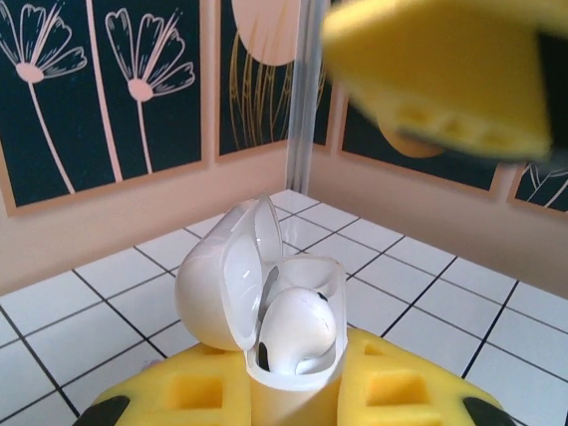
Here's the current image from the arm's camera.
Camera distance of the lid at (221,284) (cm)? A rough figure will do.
7 centimetres.

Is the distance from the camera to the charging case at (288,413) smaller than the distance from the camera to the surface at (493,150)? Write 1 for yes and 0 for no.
1

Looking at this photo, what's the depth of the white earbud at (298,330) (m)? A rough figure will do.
0.08 metres.

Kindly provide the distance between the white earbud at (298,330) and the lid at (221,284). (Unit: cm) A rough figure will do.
2 centimetres.

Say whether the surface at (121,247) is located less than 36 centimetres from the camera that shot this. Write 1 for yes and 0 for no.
0

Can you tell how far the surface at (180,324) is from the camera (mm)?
490 millimetres.

